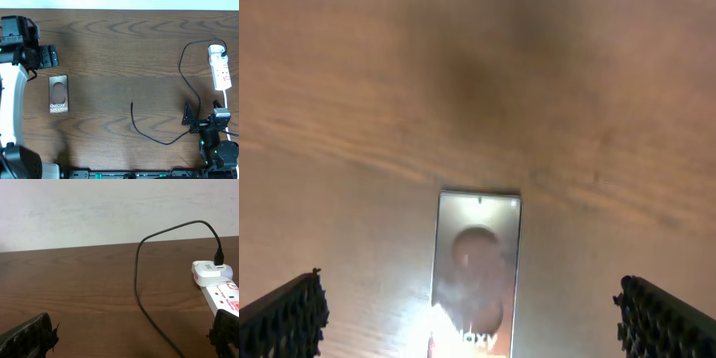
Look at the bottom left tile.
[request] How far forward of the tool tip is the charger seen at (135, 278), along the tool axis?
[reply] 28.2 cm
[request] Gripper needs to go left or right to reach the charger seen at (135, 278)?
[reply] right
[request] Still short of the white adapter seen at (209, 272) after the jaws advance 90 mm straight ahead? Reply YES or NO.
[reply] YES
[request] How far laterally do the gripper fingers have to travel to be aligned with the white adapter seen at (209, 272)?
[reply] 15.7 cm to the right
